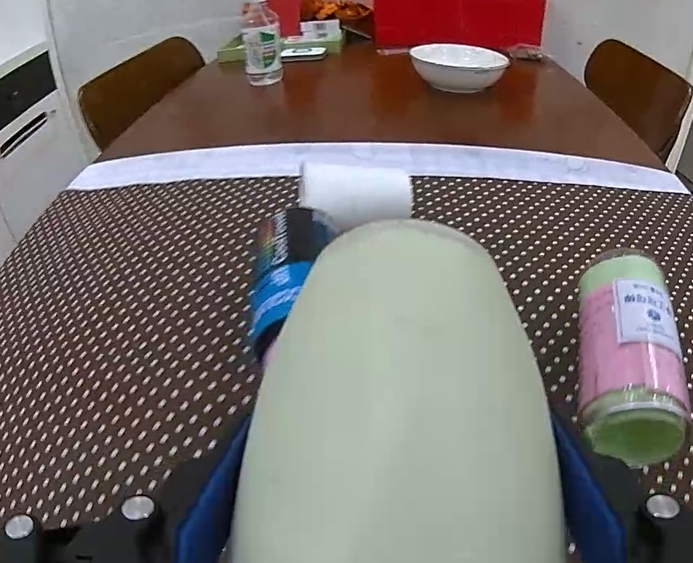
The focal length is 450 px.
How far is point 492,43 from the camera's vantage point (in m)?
0.94

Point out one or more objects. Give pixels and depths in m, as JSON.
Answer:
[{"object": "dotted tablecloth", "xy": [88, 337], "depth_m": 0.326}, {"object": "wooden table", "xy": [365, 111], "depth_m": 0.625}]

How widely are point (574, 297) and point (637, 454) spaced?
0.15 meters

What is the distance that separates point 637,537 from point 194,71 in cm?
116.0

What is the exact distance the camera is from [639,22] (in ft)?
3.18

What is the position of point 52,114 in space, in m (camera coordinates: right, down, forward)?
(-1.023, -0.570, 1.217)

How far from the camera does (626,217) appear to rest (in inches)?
15.91

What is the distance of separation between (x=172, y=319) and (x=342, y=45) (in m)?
0.85

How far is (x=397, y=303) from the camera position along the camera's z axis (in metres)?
0.10

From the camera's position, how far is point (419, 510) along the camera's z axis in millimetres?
68

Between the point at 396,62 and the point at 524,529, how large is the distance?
90.8 cm

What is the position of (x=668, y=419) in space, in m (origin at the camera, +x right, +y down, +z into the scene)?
(0.159, 0.069, 0.173)

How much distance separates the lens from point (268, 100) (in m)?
0.69

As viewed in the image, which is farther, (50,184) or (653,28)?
(50,184)

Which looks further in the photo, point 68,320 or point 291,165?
point 291,165

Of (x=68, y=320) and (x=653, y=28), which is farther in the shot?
(x=653, y=28)

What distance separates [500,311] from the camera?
0.10 meters

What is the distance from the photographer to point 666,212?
1.349ft
